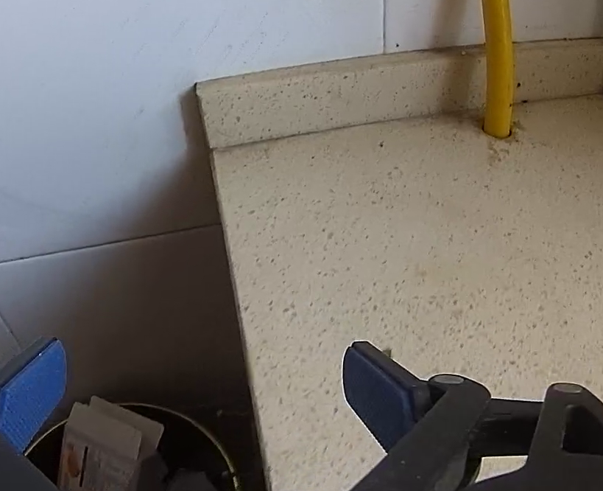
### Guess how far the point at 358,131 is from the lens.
34.2 cm

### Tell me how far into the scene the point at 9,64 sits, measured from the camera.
27.6 cm

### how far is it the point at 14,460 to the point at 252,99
28.4 cm

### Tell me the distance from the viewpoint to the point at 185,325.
46.2 cm

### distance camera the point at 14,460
6.2 cm

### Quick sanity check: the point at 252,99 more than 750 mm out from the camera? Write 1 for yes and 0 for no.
0

